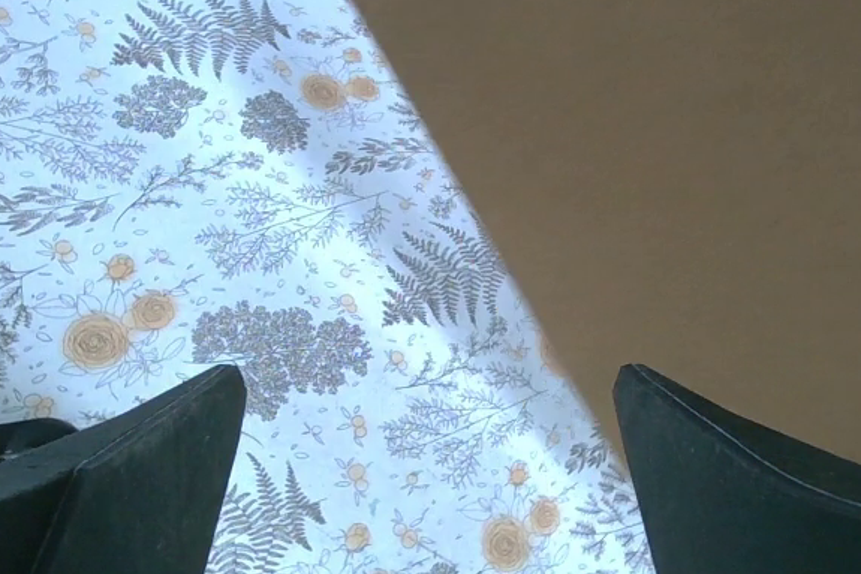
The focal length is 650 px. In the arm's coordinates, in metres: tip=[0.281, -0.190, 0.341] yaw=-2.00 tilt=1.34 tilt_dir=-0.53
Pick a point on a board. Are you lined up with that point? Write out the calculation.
Board: at (762, 177)
Spot straight below the gripper: (238, 516)
Gap right in the image ≈ 0.190 m
Gap up in the image ≈ 0.136 m
Image right, in the arm's axes = (cos(yaw), sin(yaw)) = (cos(-2.00), sin(-2.00)) = (-0.416, -0.909)
Image up, in the arm's axes = (-sin(yaw), cos(yaw)) = (0.909, -0.416)
Move = gap right × image right + gap up × image up = 0.190 × (-0.416, -0.909) + 0.136 × (0.909, -0.416) = (0.045, -0.229) m
New position = tip + move = (0.281, -0.190) + (0.045, -0.229) = (0.326, -0.419) m
Distance to move = √(0.045² + (-0.229)²) = 0.233 m
Lined up (within 0.02 m)? 0.233 ≥ 0.02, so no
